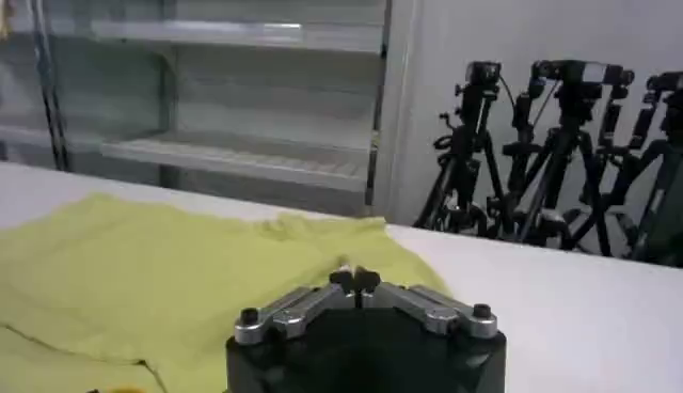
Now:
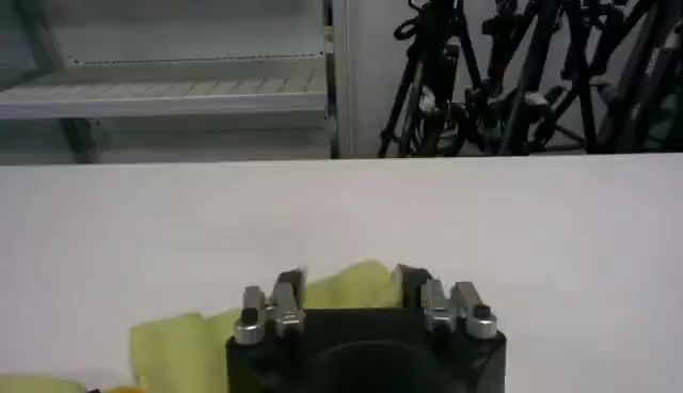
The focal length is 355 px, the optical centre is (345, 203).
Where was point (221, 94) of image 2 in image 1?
[286, 167]
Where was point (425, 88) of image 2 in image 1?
[454, 190]
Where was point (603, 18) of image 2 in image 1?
[619, 158]
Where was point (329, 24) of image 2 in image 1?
[374, 128]
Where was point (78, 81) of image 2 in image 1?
[184, 141]
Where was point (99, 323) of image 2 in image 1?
[192, 271]
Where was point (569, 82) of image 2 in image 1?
[588, 207]
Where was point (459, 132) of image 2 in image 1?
[478, 232]
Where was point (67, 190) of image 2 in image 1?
[178, 205]
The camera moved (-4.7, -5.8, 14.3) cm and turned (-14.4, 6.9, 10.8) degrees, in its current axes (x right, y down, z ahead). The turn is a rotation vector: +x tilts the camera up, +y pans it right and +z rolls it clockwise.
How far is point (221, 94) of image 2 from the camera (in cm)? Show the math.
Same point in image 1: (286, 167)
Lens distortion: small
Without the rotation = (286, 167) rotated by (14.4, -6.9, -10.8) degrees = (221, 88)
Parallax in y = 88 - 94 = -6 px, too small to triangulate
Estimated depth ≈ 80.8 cm
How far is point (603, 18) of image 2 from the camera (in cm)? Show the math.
Same point in image 1: (619, 158)
Lens distortion: small
Without the rotation = (619, 158) rotated by (14.4, -6.9, -10.8) degrees = (554, 22)
Parallax in x = 554 - 603 = -49 px
Pixels from centre = 554 - 345 = 209 px
Depth = (focal length * move right - pixels from centre * move ahead) / parallax = (355 * (-4.7) - 209 * 14.3) / (-49) = (-1668.5 - 2988.7) / (-49) = -4657.2 / (-49) = 95.0 cm
